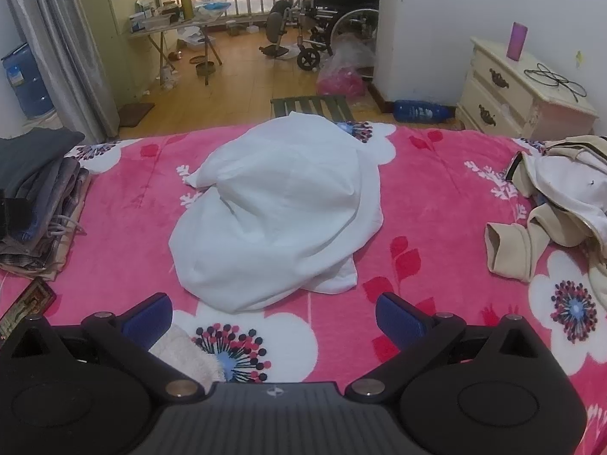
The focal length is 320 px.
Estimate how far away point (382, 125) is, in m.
0.665
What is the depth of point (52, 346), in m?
0.063
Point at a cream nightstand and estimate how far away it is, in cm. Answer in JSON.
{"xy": [522, 93], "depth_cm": 80.1}
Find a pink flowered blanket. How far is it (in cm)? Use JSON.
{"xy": [428, 208], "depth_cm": 50.5}
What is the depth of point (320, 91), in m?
1.627
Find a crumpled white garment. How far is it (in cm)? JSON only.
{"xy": [278, 213], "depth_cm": 42.9}
